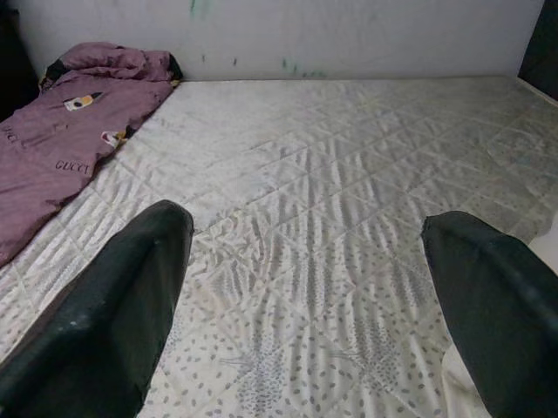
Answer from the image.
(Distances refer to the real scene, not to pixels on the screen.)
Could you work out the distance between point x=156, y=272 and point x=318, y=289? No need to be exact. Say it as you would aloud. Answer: forty-nine centimetres
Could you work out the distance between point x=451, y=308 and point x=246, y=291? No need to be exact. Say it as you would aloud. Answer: forty-eight centimetres
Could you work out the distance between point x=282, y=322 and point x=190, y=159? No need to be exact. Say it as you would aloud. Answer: fifty-one centimetres
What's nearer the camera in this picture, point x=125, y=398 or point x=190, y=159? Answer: point x=125, y=398
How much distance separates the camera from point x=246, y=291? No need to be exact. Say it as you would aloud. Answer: fifty-four centimetres
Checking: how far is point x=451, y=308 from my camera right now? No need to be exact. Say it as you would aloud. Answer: nine centimetres
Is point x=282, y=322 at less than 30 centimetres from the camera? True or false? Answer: false
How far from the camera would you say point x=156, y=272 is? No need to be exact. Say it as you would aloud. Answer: seven centimetres
